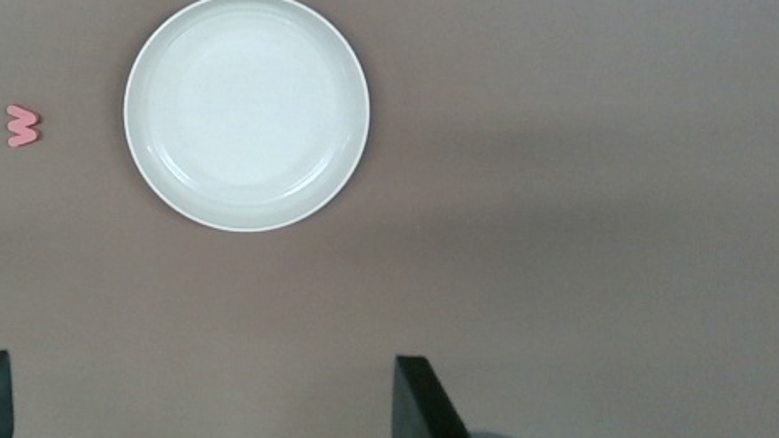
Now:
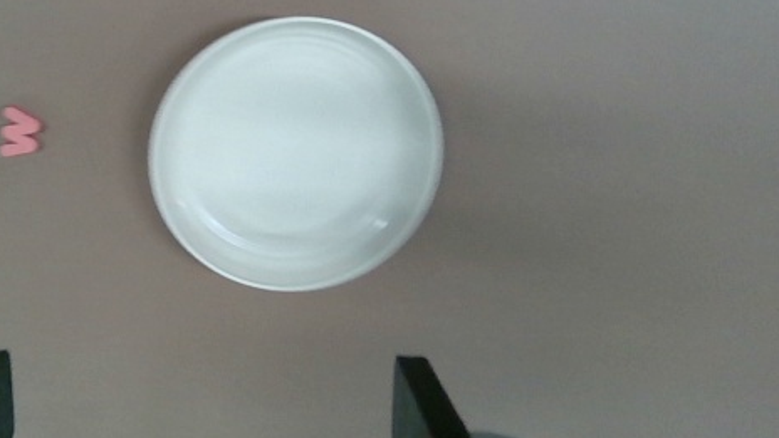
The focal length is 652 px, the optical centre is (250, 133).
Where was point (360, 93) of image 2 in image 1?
[293, 51]
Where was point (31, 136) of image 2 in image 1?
[31, 127]
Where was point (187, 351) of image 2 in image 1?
[189, 301]
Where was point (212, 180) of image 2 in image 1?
[183, 144]
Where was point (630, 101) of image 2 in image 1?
[540, 24]
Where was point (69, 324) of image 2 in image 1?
[87, 287]
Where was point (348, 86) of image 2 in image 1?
[282, 47]
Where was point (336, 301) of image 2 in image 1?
[311, 240]
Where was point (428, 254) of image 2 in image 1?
[385, 187]
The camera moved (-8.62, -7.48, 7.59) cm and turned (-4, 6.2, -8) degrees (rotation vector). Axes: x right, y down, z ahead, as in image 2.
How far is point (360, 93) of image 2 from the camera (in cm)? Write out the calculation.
Match in image 1: (293, 51)
Lens distortion: small
Without the rotation = (293, 51) rotated by (4, -6.2, 8) degrees = (237, 7)
Disparity in x = 237 - 360 = -123 px
Pixels from centre = 237 - 250 = -13 px
Depth = (focal length × move right - pixels from centre × move ahead) / disparity = (652 × (-8.62) - (-13) × 7.59) / (-123) = (-5620.24 - (-98.67)) / (-123) = -5521.57 / (-123) = 44.9 cm
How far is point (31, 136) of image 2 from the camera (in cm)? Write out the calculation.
Match in image 1: (31, 127)
Lens distortion: small
Without the rotation = (31, 127) rotated by (4, -6.2, 8) degrees = (-45, 43)
Disparity in y = 43 - 136 = -93 px
Pixels from centre = 43 - 133 = -90 px
Depth = (focal length × move down - pixels from centre × move ahead) / disparity = (652 × (-7.48) - (-90) × 7.59) / (-93) = (-4876.96 - (-683.1)) / (-93) = -4193.86 / (-93) = 45.1 cm
